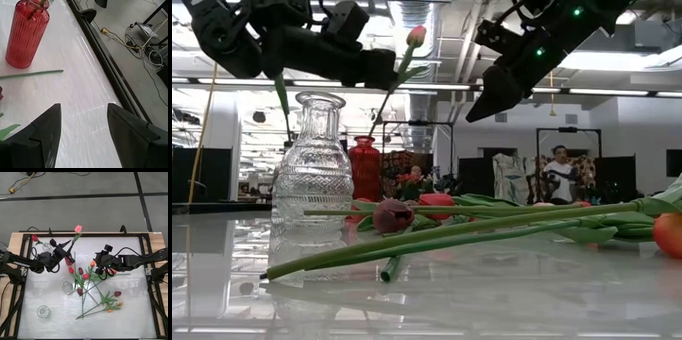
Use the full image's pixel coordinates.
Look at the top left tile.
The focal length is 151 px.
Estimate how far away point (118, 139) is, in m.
0.086
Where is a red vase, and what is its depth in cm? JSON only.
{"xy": [26, 34], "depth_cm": 23.2}
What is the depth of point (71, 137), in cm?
27.6
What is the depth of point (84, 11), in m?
0.481
